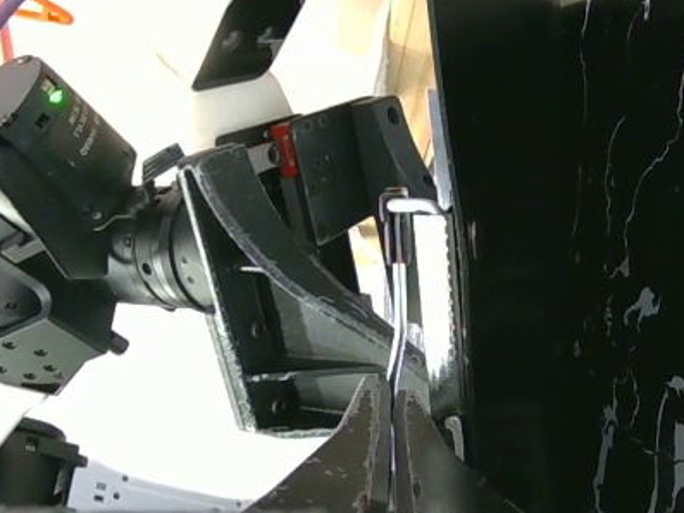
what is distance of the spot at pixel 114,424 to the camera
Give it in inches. 37.0
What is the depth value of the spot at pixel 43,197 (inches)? 10.7
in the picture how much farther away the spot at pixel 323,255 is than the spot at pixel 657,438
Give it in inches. 3.9
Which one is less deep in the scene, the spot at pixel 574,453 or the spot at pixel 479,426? spot at pixel 479,426
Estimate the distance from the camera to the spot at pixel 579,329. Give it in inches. 9.9
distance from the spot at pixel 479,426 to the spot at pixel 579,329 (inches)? 5.3
